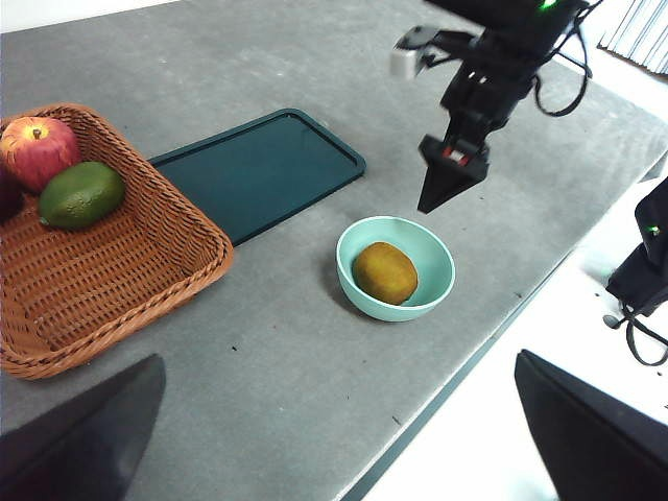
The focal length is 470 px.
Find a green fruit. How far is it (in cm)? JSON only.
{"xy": [80, 194], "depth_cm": 44.4}
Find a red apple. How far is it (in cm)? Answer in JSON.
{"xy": [41, 147], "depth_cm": 44.8}
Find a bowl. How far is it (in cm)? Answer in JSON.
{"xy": [437, 257], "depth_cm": 49.7}
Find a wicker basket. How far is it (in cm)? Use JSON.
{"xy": [137, 261], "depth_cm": 46.1}
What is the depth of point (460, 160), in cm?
43.6
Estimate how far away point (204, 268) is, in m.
0.404
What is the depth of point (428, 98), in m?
0.791
